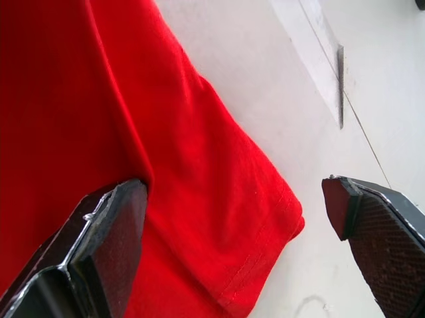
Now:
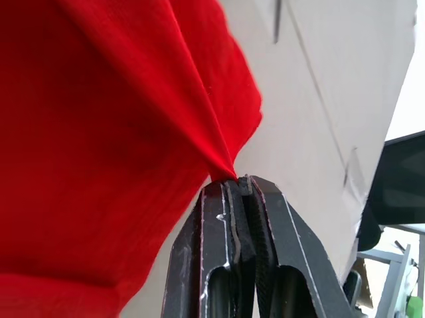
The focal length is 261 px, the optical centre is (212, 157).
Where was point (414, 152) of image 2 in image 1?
out of view
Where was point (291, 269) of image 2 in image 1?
on the gripper
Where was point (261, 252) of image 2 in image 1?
on the gripper
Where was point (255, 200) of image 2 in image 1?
on the gripper
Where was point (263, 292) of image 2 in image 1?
on the gripper
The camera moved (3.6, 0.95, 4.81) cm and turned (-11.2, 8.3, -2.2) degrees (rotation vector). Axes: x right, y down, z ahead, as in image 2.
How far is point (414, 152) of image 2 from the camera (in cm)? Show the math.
Match in image 1: out of view, so can't triangulate
Depth by eye ≈ 78.5 cm
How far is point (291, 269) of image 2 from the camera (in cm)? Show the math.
Match in image 1: it moves with the camera, so can't triangulate
Depth by eye ≈ 5.8 cm
